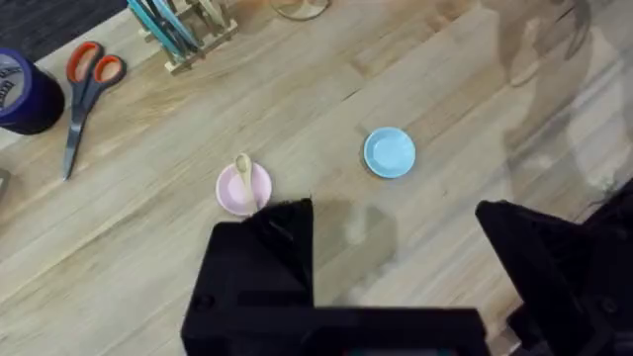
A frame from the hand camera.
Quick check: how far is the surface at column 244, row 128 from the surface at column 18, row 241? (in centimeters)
34.8 cm
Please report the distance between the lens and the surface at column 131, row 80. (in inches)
21.4 in
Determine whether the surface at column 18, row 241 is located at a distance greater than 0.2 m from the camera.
yes
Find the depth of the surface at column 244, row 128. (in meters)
0.546 m
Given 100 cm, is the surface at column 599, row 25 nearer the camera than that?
yes
